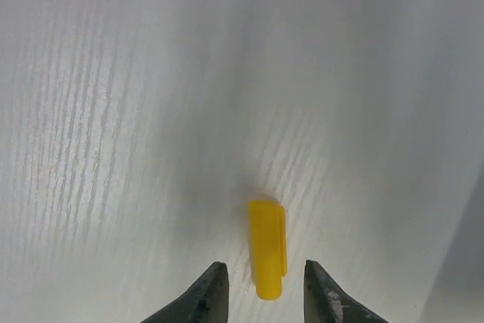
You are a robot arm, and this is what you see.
Prompt: Can I get the width of the yellow cap? Measure in centimeters. Reply in plain English.
Response: 1.4cm

